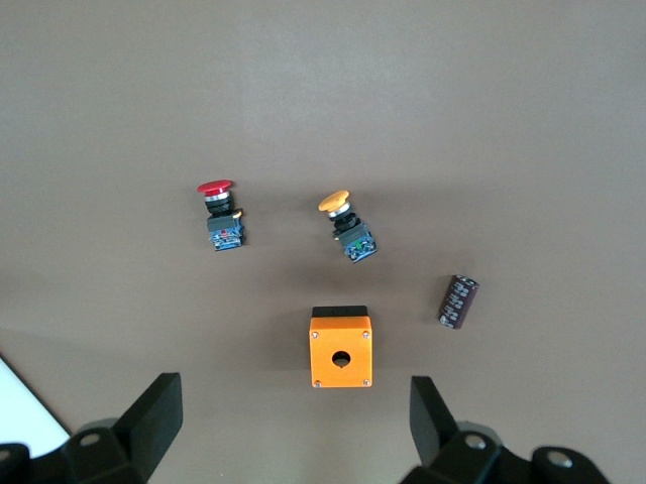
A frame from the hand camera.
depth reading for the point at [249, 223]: 48 cm
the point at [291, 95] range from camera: 44 cm
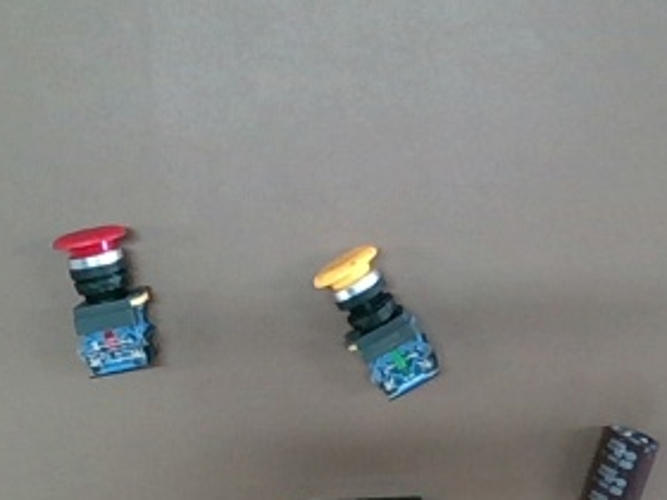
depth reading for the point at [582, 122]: 51 cm
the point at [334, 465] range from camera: 54 cm
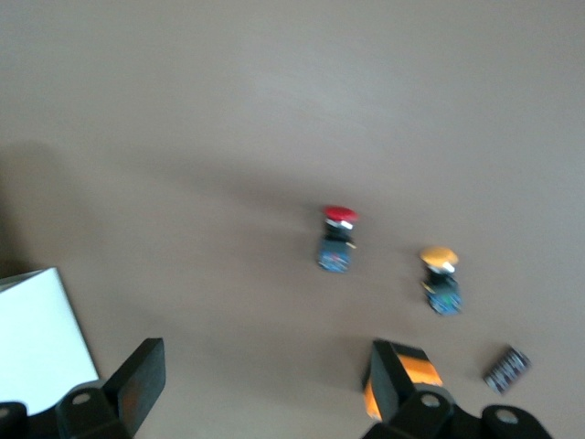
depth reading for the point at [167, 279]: 49 cm
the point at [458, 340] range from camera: 49 cm
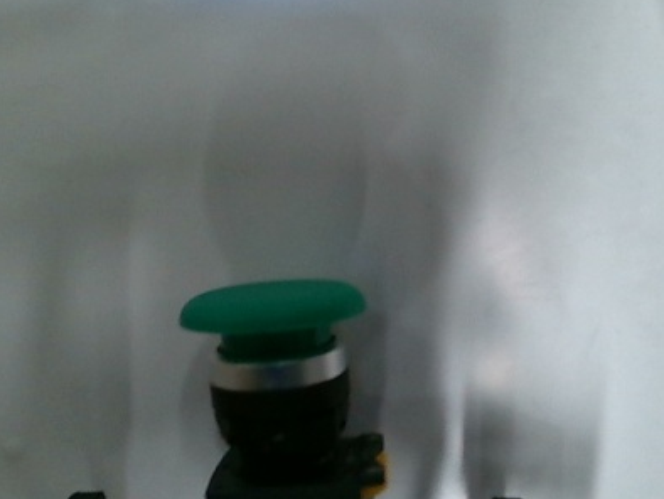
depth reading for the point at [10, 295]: 17 cm
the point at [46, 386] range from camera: 17 cm
